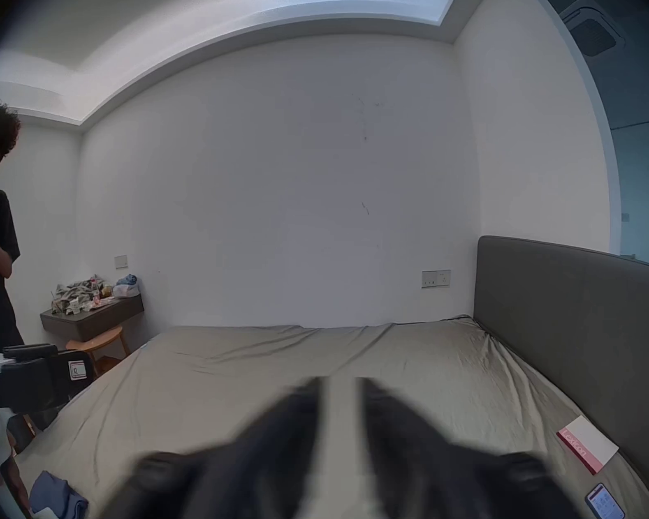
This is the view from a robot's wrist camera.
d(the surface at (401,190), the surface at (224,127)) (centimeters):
107.7
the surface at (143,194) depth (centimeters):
126.5
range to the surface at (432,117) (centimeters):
107.0
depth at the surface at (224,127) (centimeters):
117.3
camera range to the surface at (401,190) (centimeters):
115.3
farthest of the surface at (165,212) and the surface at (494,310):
surface at (165,212)
